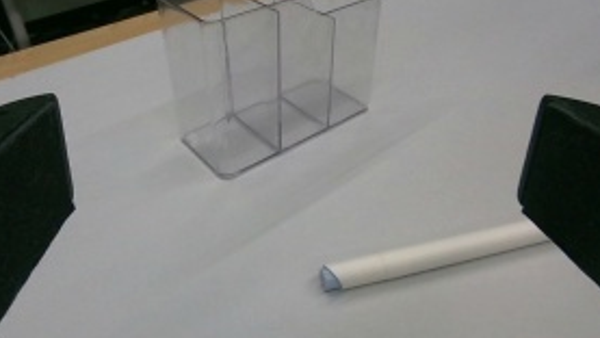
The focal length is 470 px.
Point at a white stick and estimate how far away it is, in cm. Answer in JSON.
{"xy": [414, 258], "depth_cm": 21.9}
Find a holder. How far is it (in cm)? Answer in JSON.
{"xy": [271, 24], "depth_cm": 25.0}
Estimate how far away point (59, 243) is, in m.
0.251
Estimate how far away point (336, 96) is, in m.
0.311
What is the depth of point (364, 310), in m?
0.209
